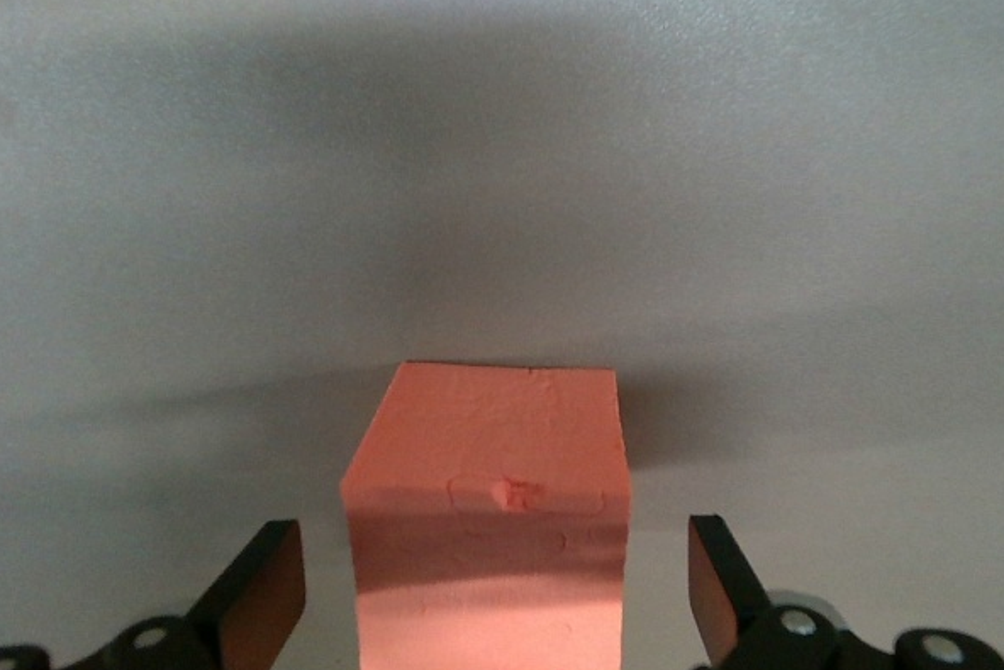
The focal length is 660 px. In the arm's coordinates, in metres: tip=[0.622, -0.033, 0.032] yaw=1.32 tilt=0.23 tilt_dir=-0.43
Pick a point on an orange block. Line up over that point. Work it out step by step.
Orange block: at (484, 528)
Where the gripper would land: (497, 529)
Error right in the picture ≈ 0.000 m
Error up in the picture ≈ 0.019 m
Picture right, in the arm's axes = (cos(yaw), sin(yaw)) = (cos(1.32), sin(1.32)) = (0.248, 0.969)
Picture up, in the arm's axes = (-sin(yaw), cos(yaw)) = (-0.969, 0.248)
Move = error right × picture right + error up × picture up = 0.000 × (0.248, 0.969) + 0.019 × (-0.969, 0.248) = (-0.018, 0.005) m
Goal = tip + move = (0.622, -0.033) + (-0.018, 0.005) = (0.604, -0.028) m
Distance to move = √((-0.018)² + 0.005²) = 0.019 m
Lined up already (within 0.02 m)? 0.019 < 0.02, so yes
